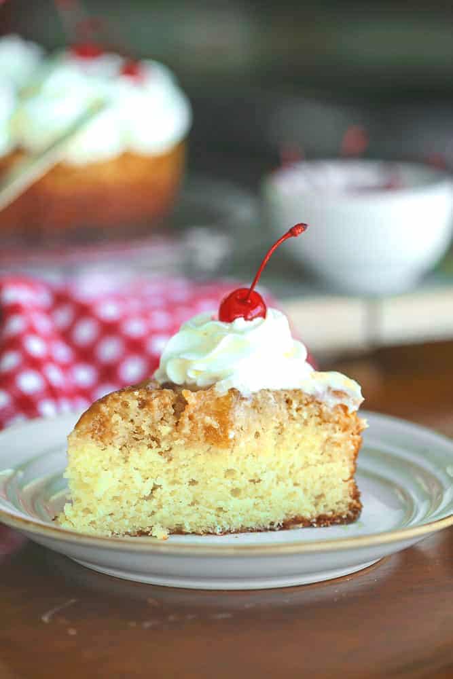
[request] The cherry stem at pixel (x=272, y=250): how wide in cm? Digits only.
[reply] 0.2
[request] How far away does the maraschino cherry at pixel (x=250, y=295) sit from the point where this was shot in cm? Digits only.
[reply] 56.7
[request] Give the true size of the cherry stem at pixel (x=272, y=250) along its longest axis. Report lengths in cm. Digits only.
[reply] 3.2
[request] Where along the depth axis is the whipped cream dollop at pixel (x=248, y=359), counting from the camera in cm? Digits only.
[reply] 54.6
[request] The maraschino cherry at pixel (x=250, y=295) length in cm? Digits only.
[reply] 4.2
